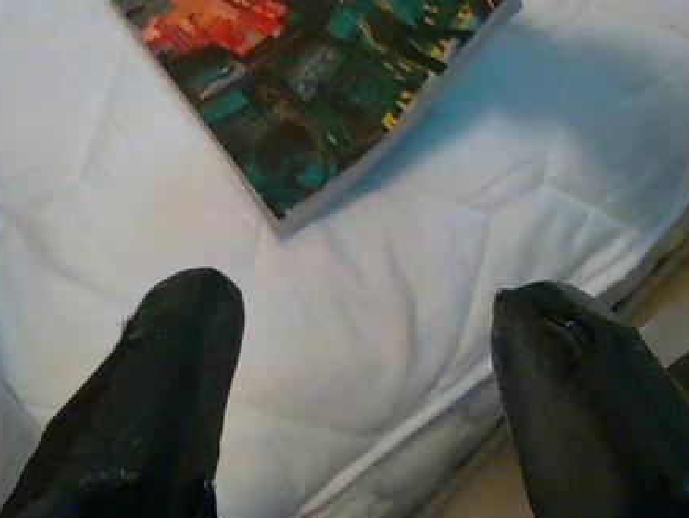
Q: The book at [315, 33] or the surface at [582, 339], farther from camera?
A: The book at [315, 33].
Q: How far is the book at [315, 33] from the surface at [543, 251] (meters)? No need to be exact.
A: 0.16 m.
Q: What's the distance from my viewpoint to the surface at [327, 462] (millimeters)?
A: 308 mm.
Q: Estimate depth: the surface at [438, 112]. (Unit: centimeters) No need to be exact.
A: 34 cm.
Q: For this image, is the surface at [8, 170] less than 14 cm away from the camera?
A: Nope.
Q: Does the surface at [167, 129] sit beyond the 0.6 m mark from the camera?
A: Nope.
